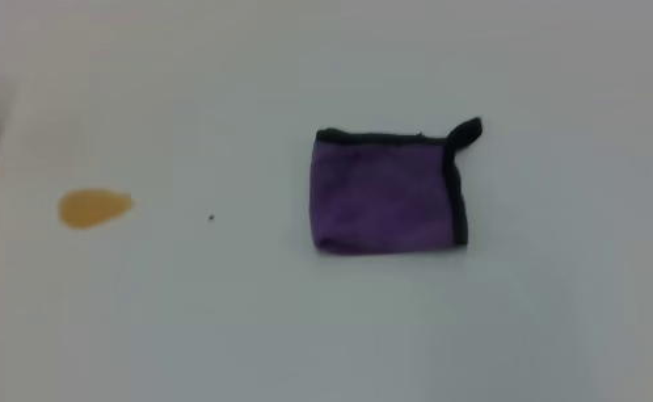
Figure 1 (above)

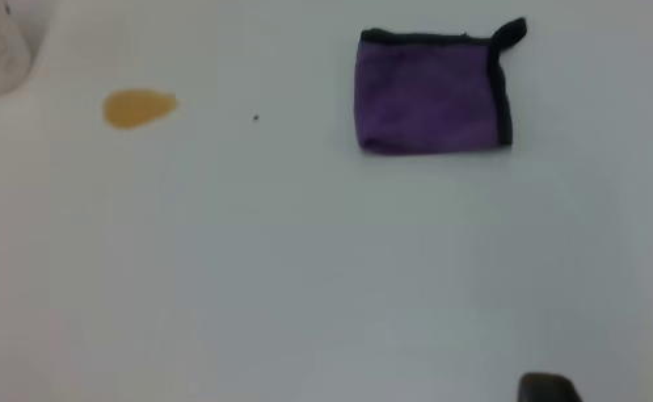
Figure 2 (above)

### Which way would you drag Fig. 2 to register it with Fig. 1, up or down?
down

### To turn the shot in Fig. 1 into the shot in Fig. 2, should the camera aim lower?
yes

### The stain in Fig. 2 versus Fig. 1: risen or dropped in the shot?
risen

